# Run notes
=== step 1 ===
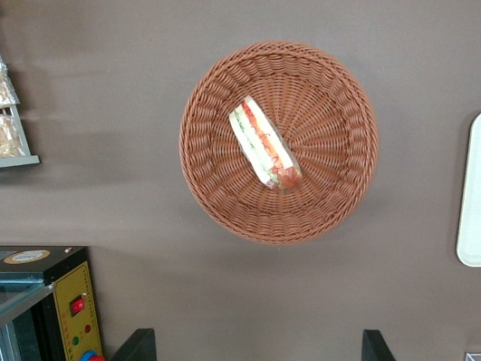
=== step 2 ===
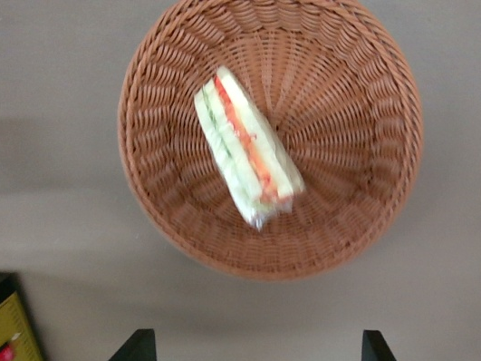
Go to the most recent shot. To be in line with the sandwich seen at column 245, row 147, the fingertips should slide 2.4 centimetres to the left.
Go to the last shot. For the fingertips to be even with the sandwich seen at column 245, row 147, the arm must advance 15.5 centimetres.
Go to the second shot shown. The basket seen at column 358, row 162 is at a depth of 38.6 centimetres.
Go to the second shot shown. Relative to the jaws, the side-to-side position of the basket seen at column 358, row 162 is 9.1 centimetres to the right.
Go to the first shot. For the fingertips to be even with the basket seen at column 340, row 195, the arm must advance 40.2 centimetres.
